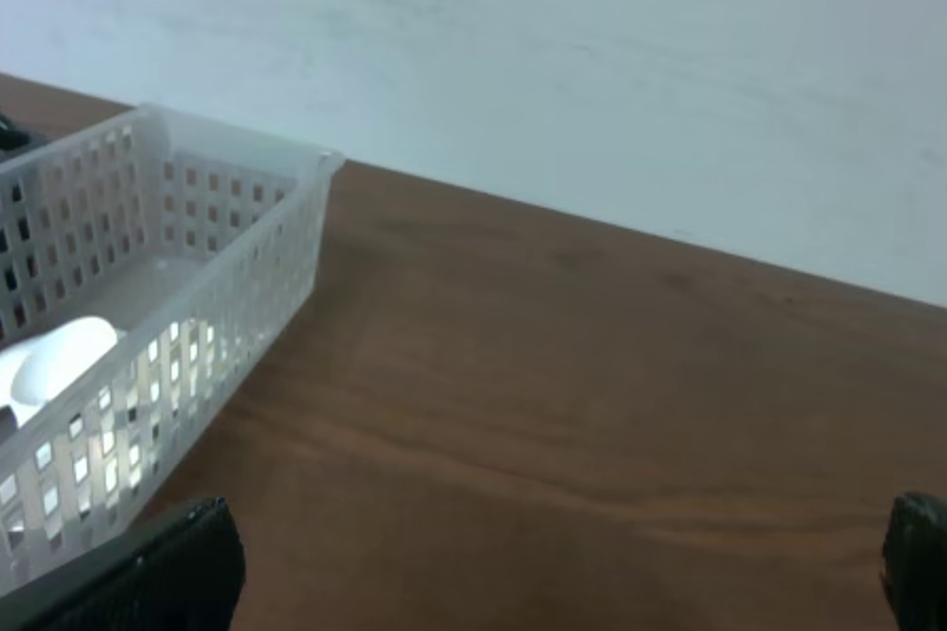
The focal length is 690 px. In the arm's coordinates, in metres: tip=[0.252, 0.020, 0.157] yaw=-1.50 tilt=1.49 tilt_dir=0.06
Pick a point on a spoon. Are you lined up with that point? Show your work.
Spoon: at (24, 380)
Going straight down, the gripper lands: below the image
Gap right in the image ≈ -0.208 m
Gap up in the image ≈ 0.177 m
Image right, in the arm's axes = (cos(yaw), sin(yaw)) = (cos(-1.50), sin(-1.50)) = (0.071, -0.997)
Image up, in the arm's axes = (-sin(yaw), cos(yaw)) = (0.997, 0.071)
Move = gap right × image right + gap up × image up = -0.208 × (0.071, -0.997) + 0.177 × (0.997, 0.071) = (0.162, 0.220) m
Target = tip + move = (0.252, 0.020) + (0.162, 0.220) = (0.414, 0.240) m
Distance to move = √(0.162² + 0.220²) = 0.273 m
Lined up (within 0.02 m)? 0.273 ≥ 0.02, so no
